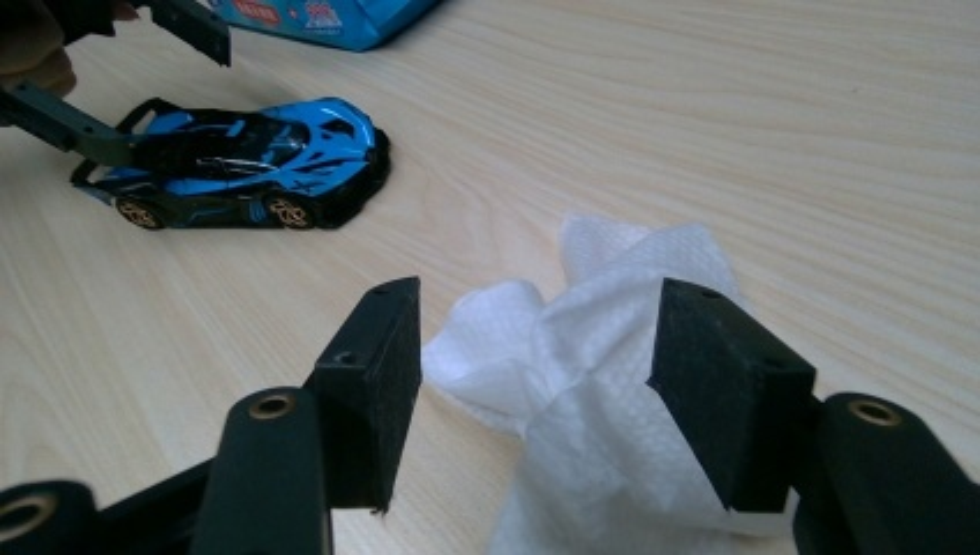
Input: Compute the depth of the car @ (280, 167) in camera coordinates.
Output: Maybe 22.3 centimetres.
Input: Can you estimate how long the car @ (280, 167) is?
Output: 14.7 centimetres.
